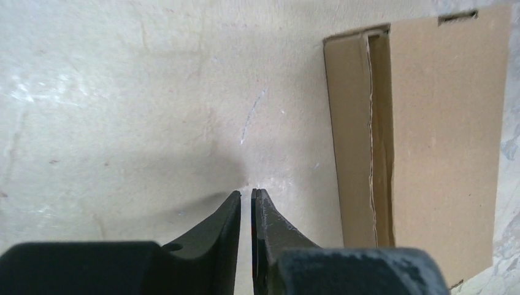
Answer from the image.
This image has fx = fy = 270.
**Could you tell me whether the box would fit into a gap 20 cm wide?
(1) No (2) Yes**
2

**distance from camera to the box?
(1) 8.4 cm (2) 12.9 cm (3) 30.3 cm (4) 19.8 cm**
2

